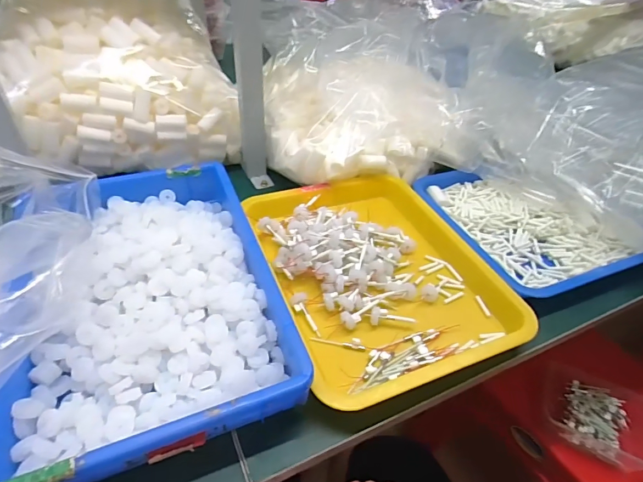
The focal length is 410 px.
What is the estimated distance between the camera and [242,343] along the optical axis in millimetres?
391

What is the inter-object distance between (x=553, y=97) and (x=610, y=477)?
56.9 centimetres

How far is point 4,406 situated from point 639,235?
72.0 centimetres

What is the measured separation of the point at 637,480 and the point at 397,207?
1.676ft

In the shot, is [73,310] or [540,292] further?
[540,292]

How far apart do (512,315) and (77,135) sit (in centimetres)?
59.2

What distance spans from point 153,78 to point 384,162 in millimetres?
340

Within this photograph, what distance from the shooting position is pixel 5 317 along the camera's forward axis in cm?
36.9

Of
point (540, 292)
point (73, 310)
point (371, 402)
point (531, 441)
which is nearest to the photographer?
point (371, 402)

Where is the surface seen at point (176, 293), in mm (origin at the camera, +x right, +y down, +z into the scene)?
(-149, 54, 423)

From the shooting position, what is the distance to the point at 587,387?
0.646 metres

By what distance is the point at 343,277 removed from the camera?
0.465m

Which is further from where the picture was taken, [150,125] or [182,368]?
[150,125]

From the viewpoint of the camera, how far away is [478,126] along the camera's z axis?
0.597 meters

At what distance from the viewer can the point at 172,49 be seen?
581 mm

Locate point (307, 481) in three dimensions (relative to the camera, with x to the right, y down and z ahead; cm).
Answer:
(-2.7, 46.2, 78.3)

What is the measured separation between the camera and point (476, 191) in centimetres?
63.4

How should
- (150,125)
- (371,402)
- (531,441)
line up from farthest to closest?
1. (531,441)
2. (150,125)
3. (371,402)

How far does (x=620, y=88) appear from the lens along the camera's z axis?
0.612m

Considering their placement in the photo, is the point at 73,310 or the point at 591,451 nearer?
the point at 73,310

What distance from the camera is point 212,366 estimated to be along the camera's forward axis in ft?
1.252

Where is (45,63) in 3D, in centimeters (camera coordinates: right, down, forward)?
(-35.1, -22.6, 52.6)

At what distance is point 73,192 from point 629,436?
83.3cm
